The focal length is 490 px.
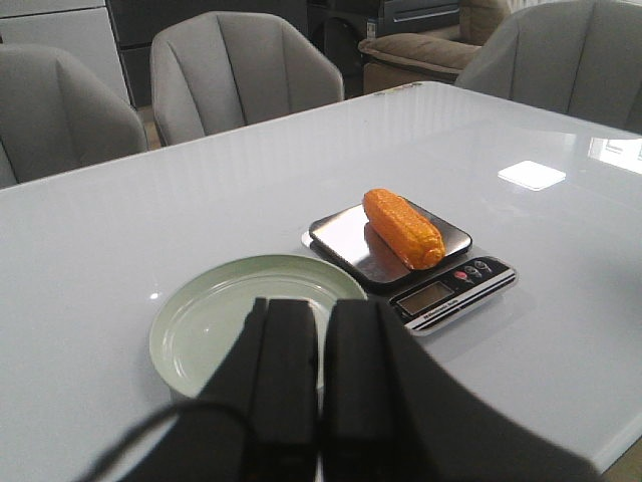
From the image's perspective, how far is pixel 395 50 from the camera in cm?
185.5

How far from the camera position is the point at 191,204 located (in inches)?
27.59

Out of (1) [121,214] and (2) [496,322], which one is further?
(1) [121,214]

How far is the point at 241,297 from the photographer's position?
0.50 meters

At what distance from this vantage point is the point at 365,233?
541 millimetres

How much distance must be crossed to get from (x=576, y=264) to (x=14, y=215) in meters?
0.73

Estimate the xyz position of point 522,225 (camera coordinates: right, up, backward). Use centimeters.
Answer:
(24.6, -0.8, -60.8)

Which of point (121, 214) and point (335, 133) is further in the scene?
point (335, 133)

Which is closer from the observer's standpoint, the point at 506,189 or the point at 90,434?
the point at 90,434

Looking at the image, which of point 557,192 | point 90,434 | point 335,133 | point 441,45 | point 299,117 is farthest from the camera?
point 441,45

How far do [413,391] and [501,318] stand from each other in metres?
0.43

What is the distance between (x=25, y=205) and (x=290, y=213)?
15.60 inches

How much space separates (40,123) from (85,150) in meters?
0.10

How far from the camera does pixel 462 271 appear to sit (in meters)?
0.50

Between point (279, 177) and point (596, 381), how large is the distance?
501 mm

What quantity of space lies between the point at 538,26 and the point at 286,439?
124.0 cm

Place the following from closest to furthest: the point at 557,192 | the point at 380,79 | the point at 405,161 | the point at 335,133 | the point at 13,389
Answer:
1. the point at 13,389
2. the point at 557,192
3. the point at 405,161
4. the point at 335,133
5. the point at 380,79

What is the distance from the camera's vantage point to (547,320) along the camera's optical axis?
0.47 meters

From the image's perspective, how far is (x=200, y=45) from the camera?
3.867ft

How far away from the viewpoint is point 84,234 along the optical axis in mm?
646

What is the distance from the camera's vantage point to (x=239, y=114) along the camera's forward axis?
49.37 inches

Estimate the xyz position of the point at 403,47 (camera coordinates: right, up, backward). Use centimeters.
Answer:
(30.5, 63.7, -184.1)

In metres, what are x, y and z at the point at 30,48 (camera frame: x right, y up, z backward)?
(-0.592, 0.345, -1.007)
